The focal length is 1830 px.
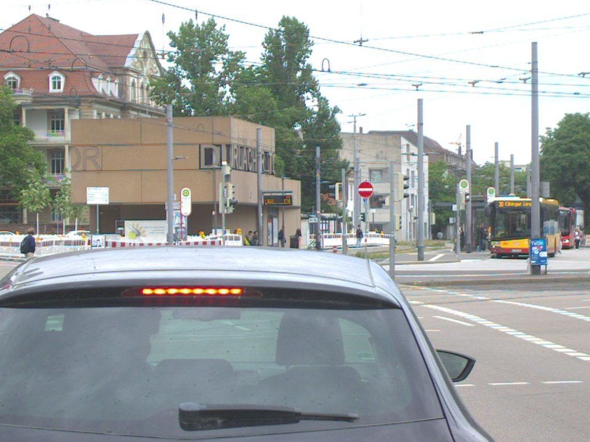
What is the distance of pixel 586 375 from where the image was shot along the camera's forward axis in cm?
2047

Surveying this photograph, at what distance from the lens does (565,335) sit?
27009 mm

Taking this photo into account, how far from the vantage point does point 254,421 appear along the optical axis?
4.40m

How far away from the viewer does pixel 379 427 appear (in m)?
4.42

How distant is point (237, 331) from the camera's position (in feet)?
14.9
